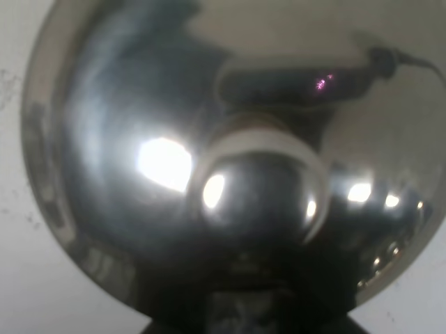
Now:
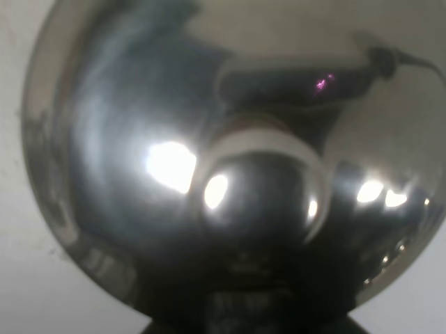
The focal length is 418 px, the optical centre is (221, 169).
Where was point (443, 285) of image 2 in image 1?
out of view
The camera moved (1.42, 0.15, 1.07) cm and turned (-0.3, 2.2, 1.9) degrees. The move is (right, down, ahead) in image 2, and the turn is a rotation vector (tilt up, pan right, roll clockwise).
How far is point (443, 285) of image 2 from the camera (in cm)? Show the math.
In image 1: out of view, so can't triangulate
Depth ≈ 18.9 cm
